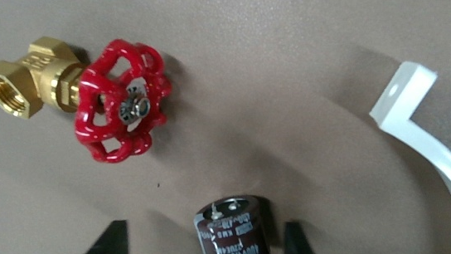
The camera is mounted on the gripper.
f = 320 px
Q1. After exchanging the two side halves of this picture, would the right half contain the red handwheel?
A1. yes

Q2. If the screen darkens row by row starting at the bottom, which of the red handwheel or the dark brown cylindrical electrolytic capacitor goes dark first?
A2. the dark brown cylindrical electrolytic capacitor

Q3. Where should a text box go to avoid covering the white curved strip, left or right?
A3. left

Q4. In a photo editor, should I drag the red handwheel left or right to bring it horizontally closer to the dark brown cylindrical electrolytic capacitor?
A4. right

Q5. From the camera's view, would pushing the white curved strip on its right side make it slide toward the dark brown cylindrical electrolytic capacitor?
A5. yes

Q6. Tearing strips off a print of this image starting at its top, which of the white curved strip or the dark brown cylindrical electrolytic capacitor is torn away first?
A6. the white curved strip

